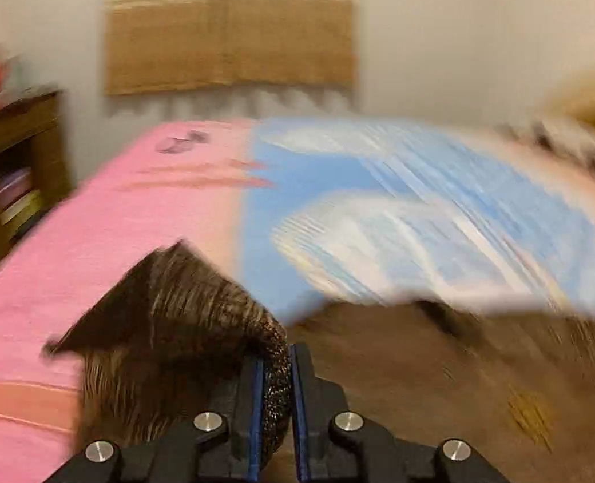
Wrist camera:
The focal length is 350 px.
1. Which lies at a shorter distance from the camera: point (258,346) or the pink blanket near (28,325)? Answer in JSON.
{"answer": "point (258,346)"}
2. Which lies at a shorter distance from the camera: point (332,420) or point (281,21)? Answer in JSON.
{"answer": "point (332,420)"}
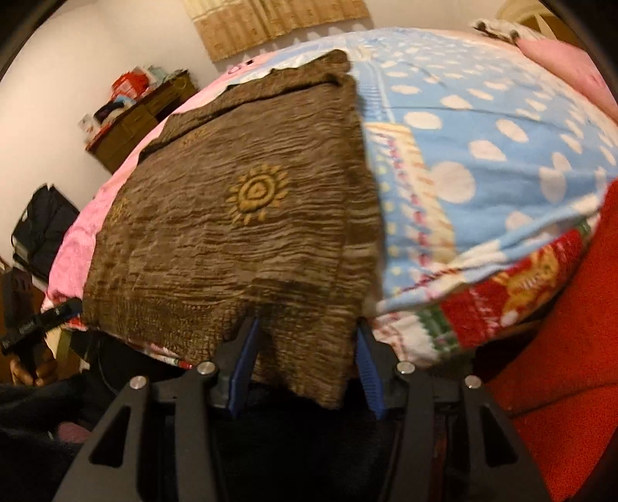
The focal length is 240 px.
3. Which lies at a shorter distance from the camera: the blue dotted blanket near (483,135) or point (445,313)? Answer in JSON.
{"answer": "point (445,313)"}
4. Which lies at a shorter distance from the camera: point (155,104) or point (327,114)? Answer in JSON.
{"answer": "point (327,114)"}
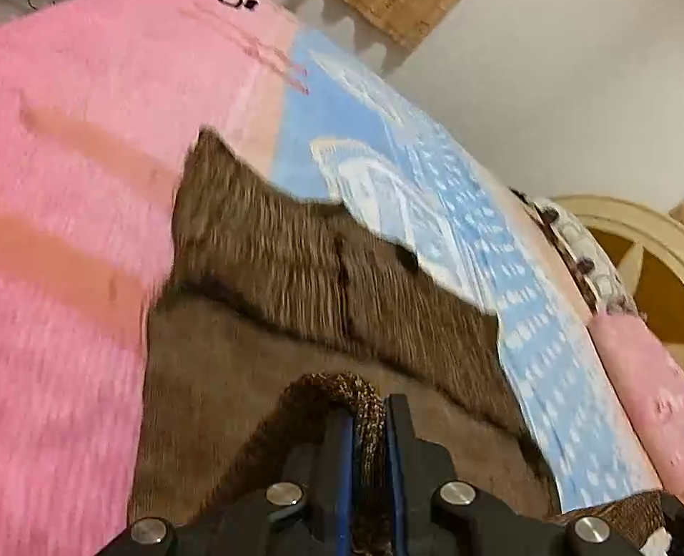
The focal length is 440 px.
5. Which lies at a shorter distance from the camera: point (22,81) or point (622,8)? Answer in JSON.
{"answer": "point (22,81)"}
6. Which lies at a shorter distance from the camera: the brown sweater near (302,272) or point (414,41)? Answer in JSON.
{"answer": "brown sweater near (302,272)"}
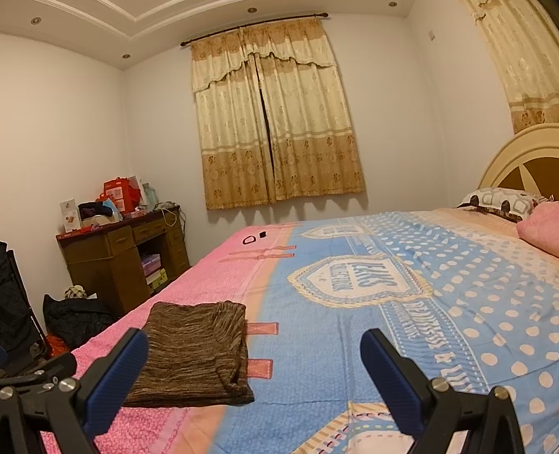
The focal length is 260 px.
7. Which lies at a shorter distance from the camera: point (188,256) or the folded garment near (193,348)? Answer in JSON.
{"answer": "folded garment near (193,348)"}
8. Which lies at a shorter distance from the camera: point (338,202) or point (118,381)? Answer in JSON.
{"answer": "point (118,381)"}
